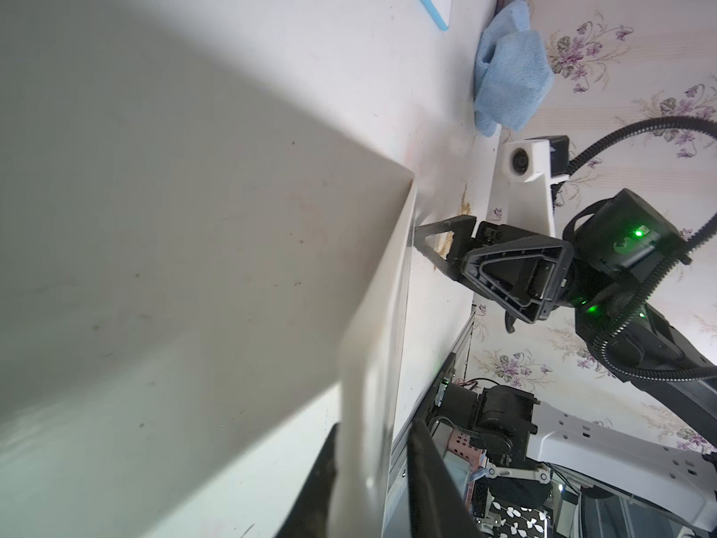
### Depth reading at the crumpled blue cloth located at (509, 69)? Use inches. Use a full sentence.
The z-distance from the camera to the crumpled blue cloth located at (509, 69) is 13.3 inches.

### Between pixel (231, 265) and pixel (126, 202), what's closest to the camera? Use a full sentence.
Between pixel (231, 265) and pixel (126, 202), the one more in the foreground is pixel (126, 202).

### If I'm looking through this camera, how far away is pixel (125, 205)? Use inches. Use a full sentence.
From the look of it, pixel (125, 205) is 3.6 inches from the camera.

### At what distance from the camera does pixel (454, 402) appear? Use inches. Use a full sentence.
The camera sees pixel (454, 402) at a depth of 18.9 inches.

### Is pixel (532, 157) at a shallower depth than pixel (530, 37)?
yes

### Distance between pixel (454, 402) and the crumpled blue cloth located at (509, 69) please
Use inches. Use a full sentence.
The Euclidean distance from pixel (454, 402) to the crumpled blue cloth located at (509, 69) measures 17.5 inches.

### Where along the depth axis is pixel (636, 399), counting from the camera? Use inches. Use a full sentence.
Pixel (636, 399) appears at a camera distance of 24.9 inches.

